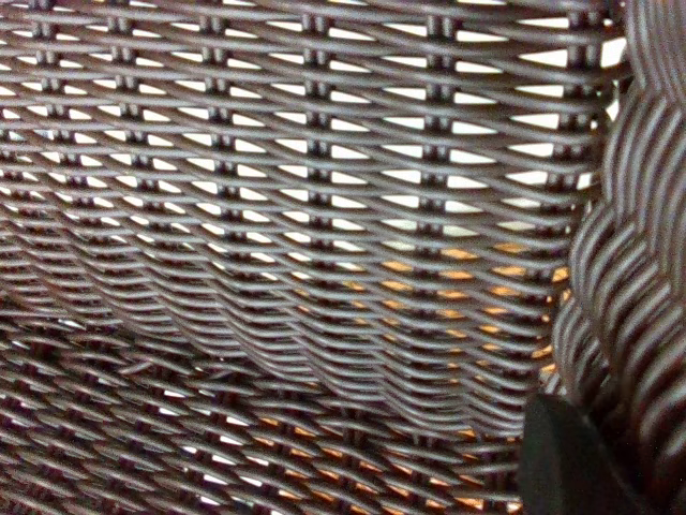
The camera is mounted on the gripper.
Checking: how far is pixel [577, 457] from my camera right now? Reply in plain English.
About 98 millimetres.
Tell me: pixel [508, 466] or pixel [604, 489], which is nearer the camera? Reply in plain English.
It's pixel [604, 489].
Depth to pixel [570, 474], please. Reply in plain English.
About 94 millimetres.
